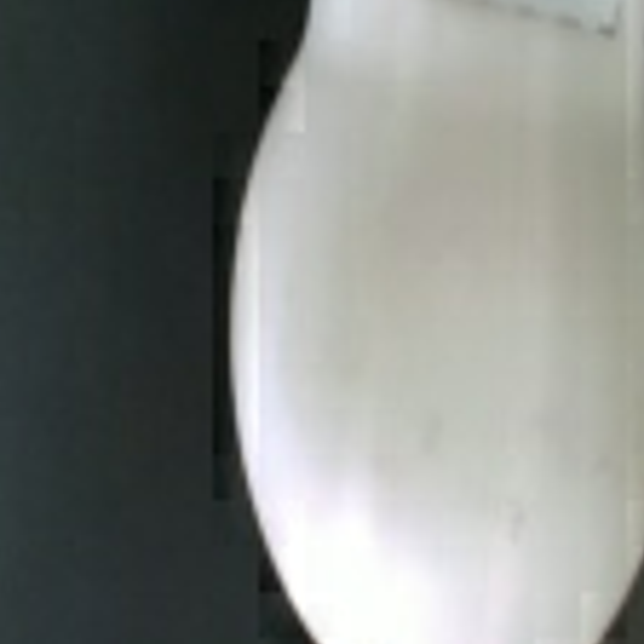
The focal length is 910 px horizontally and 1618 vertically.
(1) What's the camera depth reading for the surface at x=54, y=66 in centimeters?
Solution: 14.9 cm
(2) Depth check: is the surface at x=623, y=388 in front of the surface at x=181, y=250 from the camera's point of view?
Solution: yes
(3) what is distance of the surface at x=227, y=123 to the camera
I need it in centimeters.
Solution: 15.2 cm
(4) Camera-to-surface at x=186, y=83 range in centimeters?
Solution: 15.0 cm
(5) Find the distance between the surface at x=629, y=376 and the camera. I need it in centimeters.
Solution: 10.5 cm
